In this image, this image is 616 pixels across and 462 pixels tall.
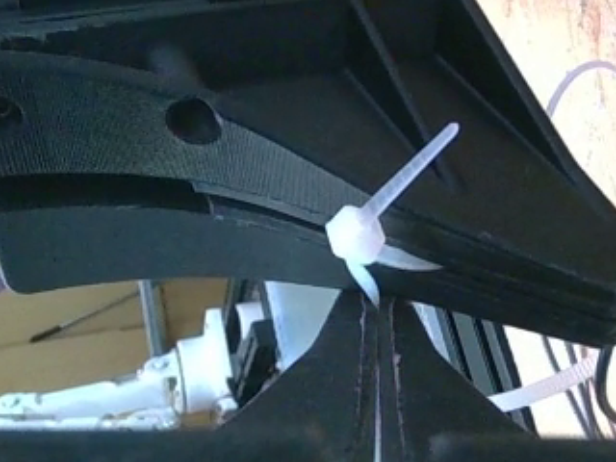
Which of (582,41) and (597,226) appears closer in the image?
(597,226)

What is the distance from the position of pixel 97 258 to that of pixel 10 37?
0.145 ft

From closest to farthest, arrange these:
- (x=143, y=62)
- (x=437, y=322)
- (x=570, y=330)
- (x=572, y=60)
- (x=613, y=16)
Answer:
(x=570, y=330) < (x=143, y=62) < (x=613, y=16) < (x=572, y=60) < (x=437, y=322)

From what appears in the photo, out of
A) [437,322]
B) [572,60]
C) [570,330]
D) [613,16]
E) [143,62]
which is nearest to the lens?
[570,330]

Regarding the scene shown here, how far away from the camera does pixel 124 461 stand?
1.36 inches

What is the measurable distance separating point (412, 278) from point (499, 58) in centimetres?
4.9

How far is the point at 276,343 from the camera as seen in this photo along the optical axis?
846 millimetres

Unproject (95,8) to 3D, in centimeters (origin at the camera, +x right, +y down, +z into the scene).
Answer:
(-3.8, -4.1, 14.2)

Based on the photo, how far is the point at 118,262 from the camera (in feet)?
0.504

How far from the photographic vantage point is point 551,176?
13.1 centimetres

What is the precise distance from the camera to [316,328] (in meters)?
0.659

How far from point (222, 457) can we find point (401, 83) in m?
0.114

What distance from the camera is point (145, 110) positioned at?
0.428 feet

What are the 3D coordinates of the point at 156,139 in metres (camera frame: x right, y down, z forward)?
(-0.026, -0.016, 0.133)

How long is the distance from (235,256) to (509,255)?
0.177 ft

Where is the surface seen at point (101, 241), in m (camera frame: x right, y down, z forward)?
(-0.039, 0.002, 0.150)

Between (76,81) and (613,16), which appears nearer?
(76,81)

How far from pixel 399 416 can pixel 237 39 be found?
0.287 feet

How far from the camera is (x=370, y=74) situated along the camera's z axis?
5.82 inches

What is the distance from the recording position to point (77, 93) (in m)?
0.130

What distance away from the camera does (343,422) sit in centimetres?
8.1

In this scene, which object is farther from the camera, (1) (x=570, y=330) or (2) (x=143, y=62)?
(2) (x=143, y=62)

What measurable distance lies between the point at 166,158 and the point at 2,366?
3.424 metres
